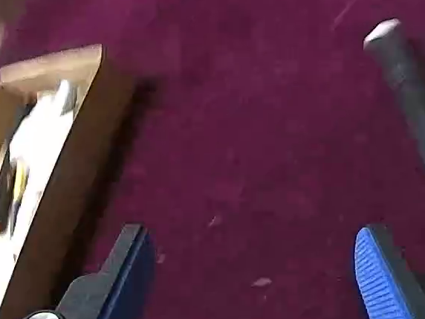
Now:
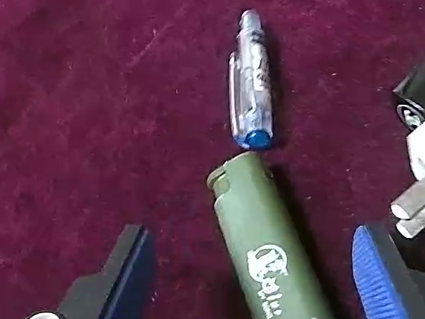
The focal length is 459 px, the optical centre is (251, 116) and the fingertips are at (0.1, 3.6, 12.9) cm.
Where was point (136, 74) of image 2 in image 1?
[339, 37]
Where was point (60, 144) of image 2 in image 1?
[262, 107]
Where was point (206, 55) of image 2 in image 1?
[409, 19]
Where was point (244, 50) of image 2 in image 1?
out of view
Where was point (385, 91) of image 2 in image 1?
out of view
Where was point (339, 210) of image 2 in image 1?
out of view
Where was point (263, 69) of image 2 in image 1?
out of view
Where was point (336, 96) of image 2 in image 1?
out of view
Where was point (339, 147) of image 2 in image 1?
out of view
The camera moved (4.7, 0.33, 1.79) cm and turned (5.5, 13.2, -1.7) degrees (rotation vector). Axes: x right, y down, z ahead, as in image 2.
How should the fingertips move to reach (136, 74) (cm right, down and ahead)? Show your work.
Match in image 1: (339, 37)
Lens distortion: small
Without the rotation = (339, 37) rotated by (-5.5, -13.2, 1.7) degrees = (233, 84)
Disparity in x = 233 - 136 = 97 px
Pixels from centre = 233 - 251 = -18 px
Depth = (focal length × move right - pixels from centre × move ahead) / disparity = (459 × 4.7 - (-18) × 1.79) / 97 = (2157.3 - (-32.22)) / 97 = 2189.52 / 97 = 22.6 cm
Right of the camera = (x - centre x) × depth / focal length = (136 - 251) × 22.6 / 459 = -5.7 cm
Down from the camera = (y - centre y) × depth / focal length = (74 - 116) × 22.6 / 459 = -2.1 cm
From the fingertips = (right, down, depth) - fingertips = (-5.7, -2.1, 22.6) - (0.1, 3.6, 12.9) = (-5.8, -5.7, 9.7) cm
Between the fingers? no
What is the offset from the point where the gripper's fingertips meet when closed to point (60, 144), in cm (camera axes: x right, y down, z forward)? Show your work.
Match in image 1: (262, 107)
Lens distortion: too large to triangulate
Estimated depth ≈ 21.0 cm
Right of the camera ≈ -9.3 cm
Down from the camera ≈ 1.4 cm
From the fingertips = (right, down, depth) - fingertips = (-9.3, 1.4, 21.0) - (0.1, 3.6, 12.9) = (-9.4, -2.2, 8.1) cm
Between the fingers? no
